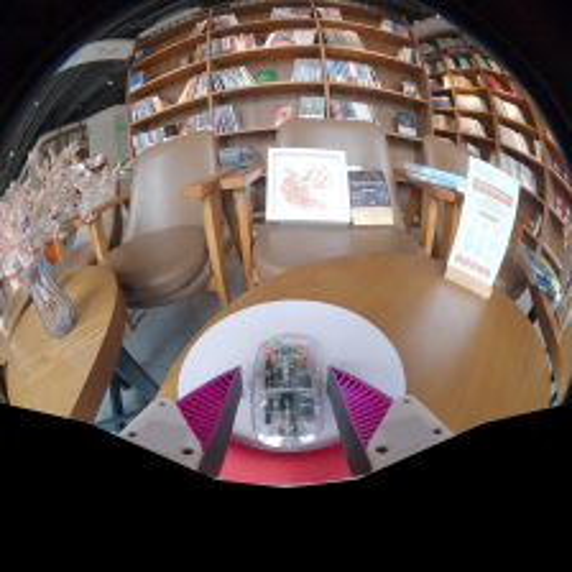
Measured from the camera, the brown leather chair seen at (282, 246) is 63cm away.
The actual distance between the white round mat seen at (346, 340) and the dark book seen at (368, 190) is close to 68cm.
